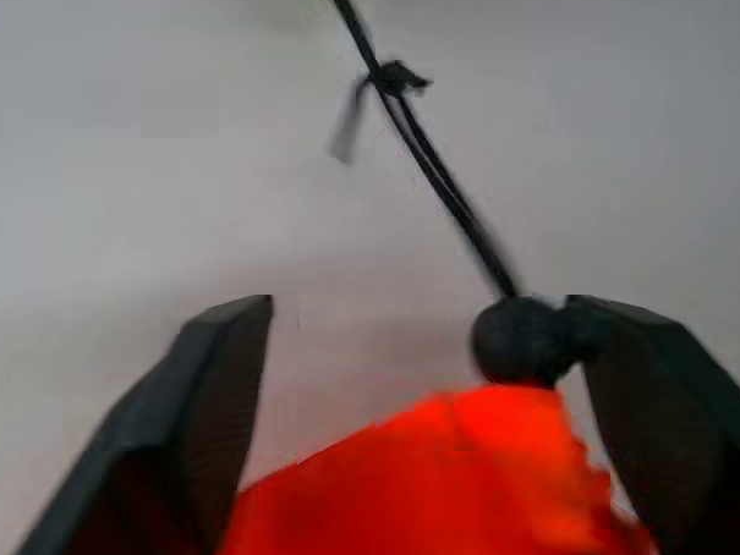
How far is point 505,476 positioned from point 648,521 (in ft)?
0.070

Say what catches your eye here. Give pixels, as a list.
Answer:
- black cord stopper (519, 339)

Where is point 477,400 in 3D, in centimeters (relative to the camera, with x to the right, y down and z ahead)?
(1.9, 2.2, 8.6)

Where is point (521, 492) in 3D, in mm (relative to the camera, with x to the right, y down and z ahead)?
(24, 35, 77)

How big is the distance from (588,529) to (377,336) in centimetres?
6.5

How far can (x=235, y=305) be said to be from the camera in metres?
0.089

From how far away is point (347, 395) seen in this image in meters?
0.111

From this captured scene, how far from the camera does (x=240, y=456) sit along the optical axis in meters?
0.078

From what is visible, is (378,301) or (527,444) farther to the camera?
(378,301)

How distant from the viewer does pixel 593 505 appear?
0.074 meters

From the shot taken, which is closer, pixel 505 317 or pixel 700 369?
pixel 700 369

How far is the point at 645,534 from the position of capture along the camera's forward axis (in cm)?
7.0

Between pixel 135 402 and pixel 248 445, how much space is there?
0.023m

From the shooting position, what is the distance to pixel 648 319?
79mm

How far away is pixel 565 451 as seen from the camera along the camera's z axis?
0.079 metres

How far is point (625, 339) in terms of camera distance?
0.079 m
